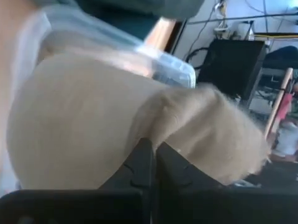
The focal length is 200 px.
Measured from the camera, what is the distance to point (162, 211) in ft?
0.260

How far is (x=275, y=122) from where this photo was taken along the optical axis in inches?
93.95

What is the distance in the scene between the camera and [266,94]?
2546mm

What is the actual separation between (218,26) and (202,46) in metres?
0.346

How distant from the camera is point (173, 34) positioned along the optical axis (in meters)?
0.473

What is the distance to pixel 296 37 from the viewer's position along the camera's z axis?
259.2cm

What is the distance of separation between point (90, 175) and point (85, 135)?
25mm

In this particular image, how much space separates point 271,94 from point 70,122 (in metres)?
2.822

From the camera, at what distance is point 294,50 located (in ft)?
8.306

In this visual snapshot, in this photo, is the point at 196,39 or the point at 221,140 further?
the point at 196,39

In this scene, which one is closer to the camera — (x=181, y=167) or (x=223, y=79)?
(x=181, y=167)

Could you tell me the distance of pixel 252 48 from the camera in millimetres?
1979

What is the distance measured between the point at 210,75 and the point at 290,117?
4.660 feet

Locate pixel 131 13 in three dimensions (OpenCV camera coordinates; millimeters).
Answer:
(-23, -126, 257)

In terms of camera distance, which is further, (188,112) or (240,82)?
(240,82)

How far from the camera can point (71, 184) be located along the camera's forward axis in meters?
0.122

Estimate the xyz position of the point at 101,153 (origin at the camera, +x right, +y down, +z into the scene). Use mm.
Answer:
(-30, 26, 124)

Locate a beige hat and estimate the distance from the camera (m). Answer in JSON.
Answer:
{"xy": [120, 130], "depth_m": 0.126}
